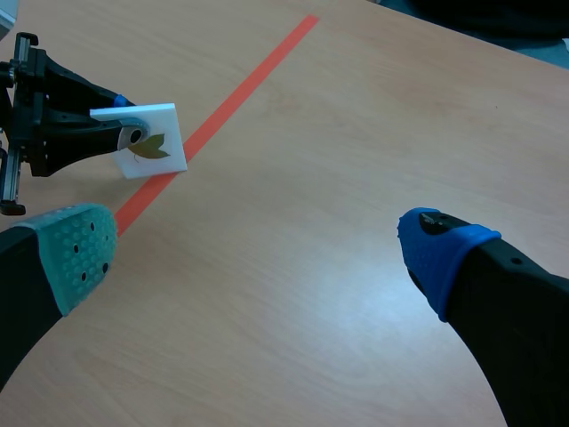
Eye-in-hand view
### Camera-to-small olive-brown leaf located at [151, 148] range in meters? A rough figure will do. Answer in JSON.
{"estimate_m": 0.32}

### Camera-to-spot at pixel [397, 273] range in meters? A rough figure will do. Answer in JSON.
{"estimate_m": 0.32}

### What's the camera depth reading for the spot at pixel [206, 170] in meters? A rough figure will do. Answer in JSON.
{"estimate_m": 0.36}

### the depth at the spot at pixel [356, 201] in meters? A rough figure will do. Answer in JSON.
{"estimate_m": 0.35}

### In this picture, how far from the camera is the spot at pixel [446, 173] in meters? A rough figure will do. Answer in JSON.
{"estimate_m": 0.38}

